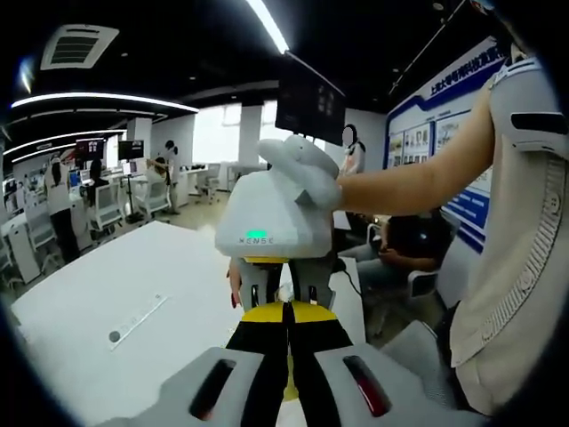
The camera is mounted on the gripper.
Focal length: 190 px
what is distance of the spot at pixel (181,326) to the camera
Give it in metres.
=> 0.36 m
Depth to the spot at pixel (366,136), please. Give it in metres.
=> 4.11 m
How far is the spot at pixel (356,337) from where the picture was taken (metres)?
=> 0.38 m
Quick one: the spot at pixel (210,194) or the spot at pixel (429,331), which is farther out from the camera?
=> the spot at pixel (210,194)
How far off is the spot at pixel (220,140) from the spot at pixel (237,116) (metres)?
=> 0.87 m
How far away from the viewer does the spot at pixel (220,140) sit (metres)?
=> 4.92 m
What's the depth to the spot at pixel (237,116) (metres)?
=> 4.67 m
